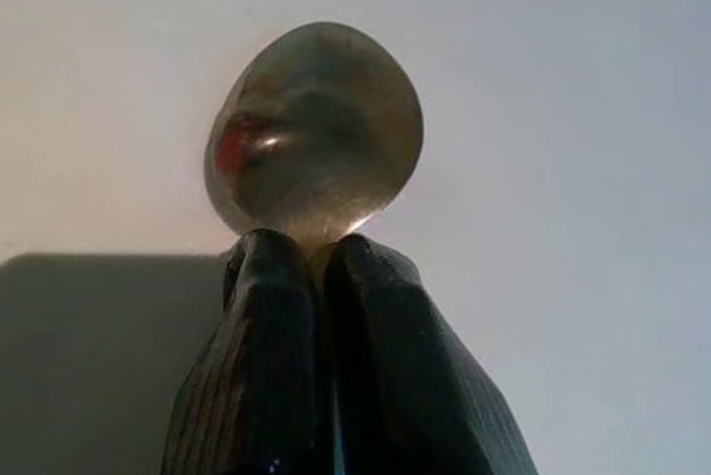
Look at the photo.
How much is the width of the metal spoon? Answer in cm.
=> 5.2 cm
